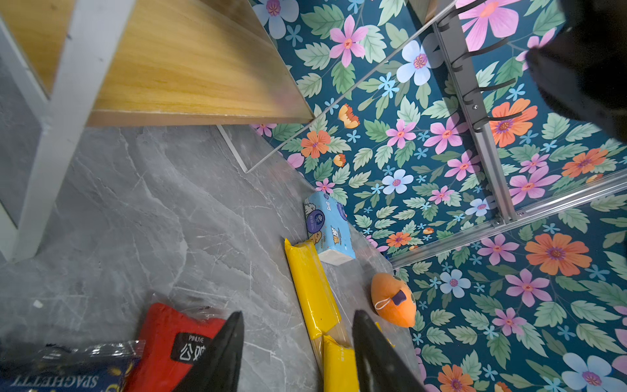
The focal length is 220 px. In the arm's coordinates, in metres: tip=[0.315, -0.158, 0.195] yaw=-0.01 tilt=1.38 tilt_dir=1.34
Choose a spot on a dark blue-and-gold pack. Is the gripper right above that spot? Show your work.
Dark blue-and-gold pack: at (64, 376)
Going straight down, the gripper lands at: (134, 379)
Offset right in the image: about -0.042 m
Offset up in the image: about -0.004 m
Image right, in the arm's axes = (cos(yaw), sin(yaw)) = (cos(-0.01), sin(-0.01)) = (1.000, -0.010)
Image up, in the arm's axes = (-sin(yaw), cos(yaw)) = (0.010, 1.000)
Move = offset right * image right + offset up * image up = -0.042 * (1.000, -0.010) + (-0.004) * (0.010, 1.000) = (-0.042, -0.004) m
New position = tip + move = (0.315, -0.158) + (-0.042, -0.004) = (0.273, -0.162) m
Length of the move = sqrt((-0.042)^2 + (-0.004)^2) = 0.042 m
Lined up (within 0.02 m)? 0.042 >= 0.02, so no
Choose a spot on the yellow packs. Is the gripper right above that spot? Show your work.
Yellow packs: at (312, 288)
Going straight down, the gripper lands at: (134, 379)
Offset right in the image: about 0.210 m
Offset up in the image: about 0.138 m
Image right, in the arm's axes = (cos(yaw), sin(yaw)) = (cos(-0.01), sin(-0.01)) = (1.000, -0.010)
Image up, in the arm's axes = (-sin(yaw), cos(yaw)) = (0.010, 1.000)
Move = offset right * image right + offset up * image up = 0.210 * (1.000, -0.010) + 0.138 * (0.010, 1.000) = (0.211, 0.136) m
New position = tip + move = (0.315, -0.158) + (0.211, 0.136) = (0.526, -0.022) m
Length of the move = sqrt(0.211^2 + 0.136^2) = 0.251 m
Lined up (within 0.02 m)? 0.251 >= 0.02, so no
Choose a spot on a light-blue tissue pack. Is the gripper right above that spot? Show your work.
Light-blue tissue pack: at (327, 227)
Going straight down, the gripper lands at: (134, 379)
Offset right in the image: about 0.226 m
Offset up in the image: about 0.254 m
Image right, in the arm's axes = (cos(yaw), sin(yaw)) = (cos(-0.01), sin(-0.01)) = (1.000, -0.010)
Image up, in the arm's axes = (-sin(yaw), cos(yaw)) = (0.010, 1.000)
Move = offset right * image right + offset up * image up = 0.226 * (1.000, -0.010) + 0.254 * (0.010, 1.000) = (0.229, 0.252) m
New position = tip + move = (0.315, -0.158) + (0.229, 0.252) = (0.544, 0.094) m
Length of the move = sqrt(0.229^2 + 0.252^2) = 0.341 m
Lined up (within 0.02 m)? 0.341 >= 0.02, so no
